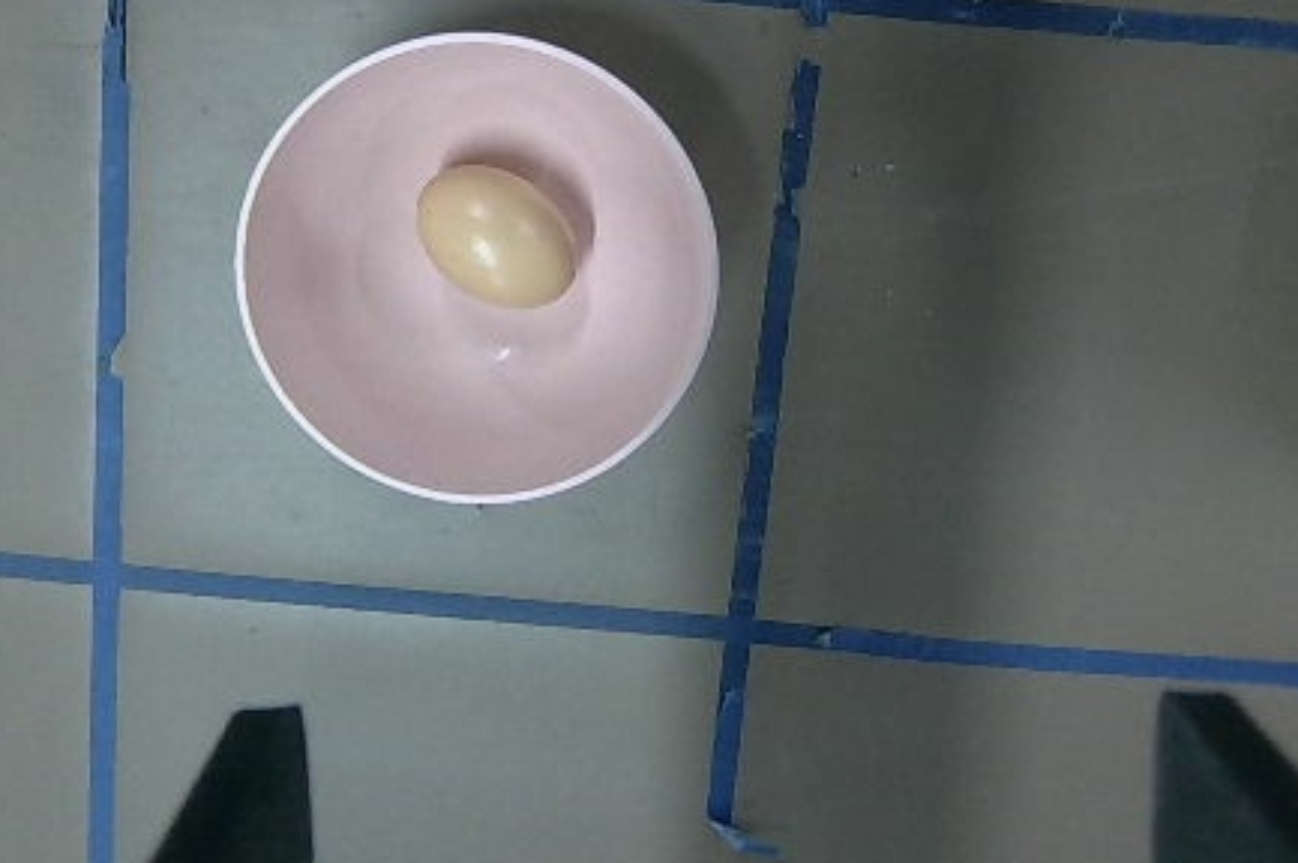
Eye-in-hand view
[request] The egg @ column 499, row 241 width? Use cm.
[reply] Around 5.7 cm.
